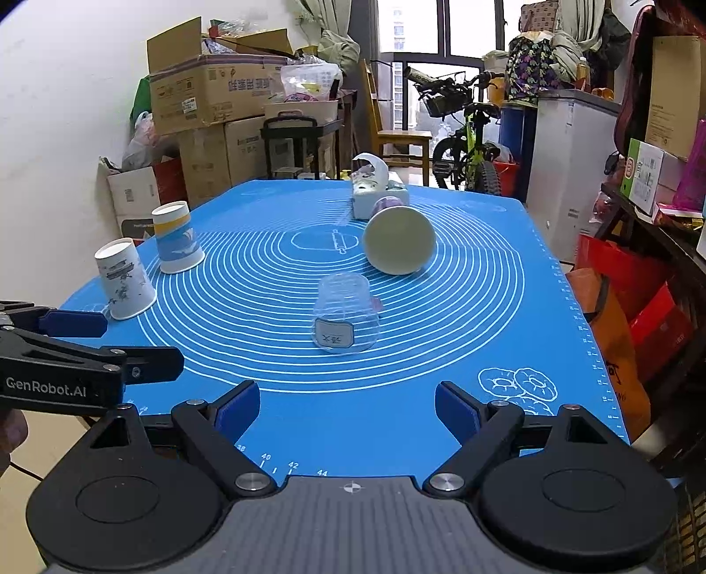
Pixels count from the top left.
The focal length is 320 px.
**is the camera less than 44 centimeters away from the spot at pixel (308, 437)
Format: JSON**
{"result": true}

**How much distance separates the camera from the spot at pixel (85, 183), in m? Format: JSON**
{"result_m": 0.931}

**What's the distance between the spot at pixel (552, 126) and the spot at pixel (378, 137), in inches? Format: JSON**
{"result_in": 40.3}

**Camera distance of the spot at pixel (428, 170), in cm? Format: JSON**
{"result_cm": 188.6}

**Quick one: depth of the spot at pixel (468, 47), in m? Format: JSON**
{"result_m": 2.148}

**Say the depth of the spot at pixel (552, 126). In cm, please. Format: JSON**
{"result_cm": 121.7}

